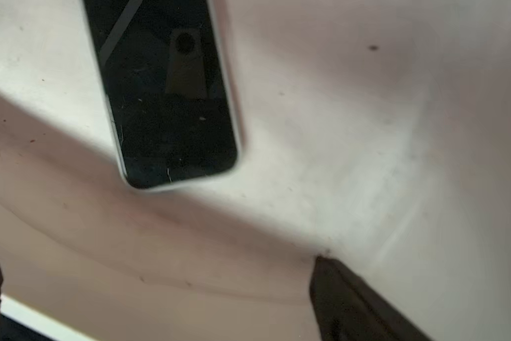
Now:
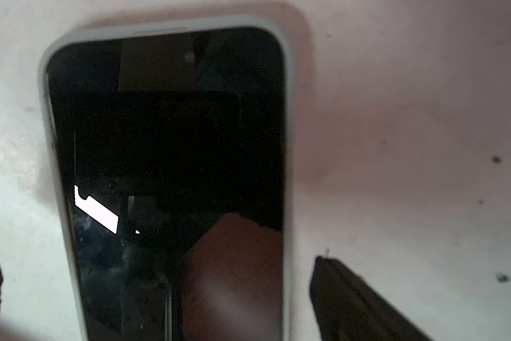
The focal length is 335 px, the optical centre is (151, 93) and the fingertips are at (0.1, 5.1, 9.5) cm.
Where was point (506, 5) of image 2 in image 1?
out of view
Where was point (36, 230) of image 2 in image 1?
[74, 55]
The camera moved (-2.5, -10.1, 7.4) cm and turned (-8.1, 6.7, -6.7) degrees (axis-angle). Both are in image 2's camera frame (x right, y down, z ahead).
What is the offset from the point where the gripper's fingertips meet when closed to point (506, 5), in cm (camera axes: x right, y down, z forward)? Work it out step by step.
In image 1: out of view, so can't triangulate
Depth by eye ≈ 10.0 cm
Right of the camera ≈ 10.6 cm
Down from the camera ≈ -2.4 cm
From the fingertips = (right, down, depth) - fingertips = (10.6, -2.4, 10.0) - (0.1, 5.1, 9.5) = (10.5, -7.5, 0.5) cm
Is that point where the fingertips would close? no
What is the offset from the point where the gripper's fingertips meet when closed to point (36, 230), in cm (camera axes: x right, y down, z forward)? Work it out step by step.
In image 1: (74, 55)
Lens distortion: small
Without the rotation = (74, 55) rotated by (8.1, -6.7, 6.7) degrees = (37, -8)
Parallax in y = -8 - 230 = -238 px
Pixels from centre = -8 - 93 = -101 px
Depth = (focal length * move down - pixels from centre * move ahead) / parallax = (335 * (-10.1) - (-101) * 7.4) / (-238) = (-3383.5 - (-747.4)) / (-238) = -2636.1 / (-238) = 11.1 cm
Right of the camera ≈ -3.8 cm
Down from the camera ≈ 4.2 cm
From the fingertips = (right, down, depth) - fingertips = (-3.8, 4.2, 11.1) - (0.1, 5.1, 9.5) = (-3.9, -0.9, 1.6) cm
Is that point where the fingertips would close? no
